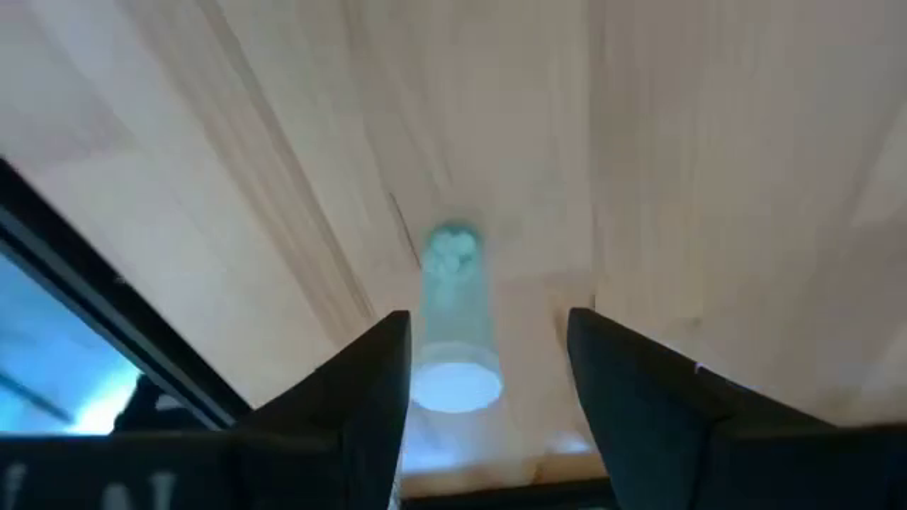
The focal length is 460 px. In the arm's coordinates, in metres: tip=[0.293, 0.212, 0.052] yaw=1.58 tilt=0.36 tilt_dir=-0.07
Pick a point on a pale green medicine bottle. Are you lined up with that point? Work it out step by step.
Pale green medicine bottle: at (454, 319)
Where the gripper would land: (491, 185)
Offset right in the image ≈ -0.011 m
Offset up in the image ≈ -0.018 m
Image right, in the arm's axes = (cos(yaw), sin(yaw)) = (cos(1.58), sin(1.58)) = (-0.009, 1.000)
Image up, in the arm's axes = (-sin(yaw), cos(yaw)) = (-1.000, -0.009)
Move = offset right × image right + offset up × image up = -0.011 × (-0.009, 1.000) + (-0.018) × (-1.000, -0.009) = (0.018, -0.011) m
Goal = tip + move = (0.293, 0.212) + (0.018, -0.011) = (0.311, 0.201) m
Distance to move = √(0.018² + (-0.011)²) = 0.021 m
Lined up (within 0.02 m)? 0.021 ≥ 0.02, so no
